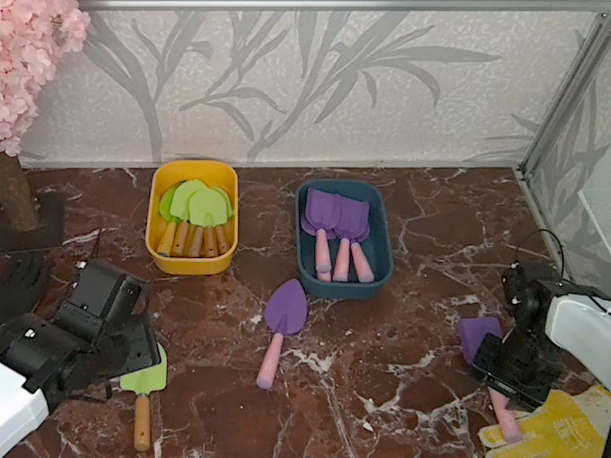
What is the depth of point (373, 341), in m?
0.979
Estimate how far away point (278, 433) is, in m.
0.879
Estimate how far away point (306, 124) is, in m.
1.205
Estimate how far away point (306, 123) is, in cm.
120.5
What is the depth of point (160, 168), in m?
1.150
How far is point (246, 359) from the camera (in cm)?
95.5
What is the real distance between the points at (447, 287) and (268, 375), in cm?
38.2
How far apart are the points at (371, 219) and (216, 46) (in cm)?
43.6
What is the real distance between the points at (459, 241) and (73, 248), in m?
0.737
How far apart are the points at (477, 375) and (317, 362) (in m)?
0.246
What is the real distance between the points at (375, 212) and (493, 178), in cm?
30.6
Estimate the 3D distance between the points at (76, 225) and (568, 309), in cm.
84.7
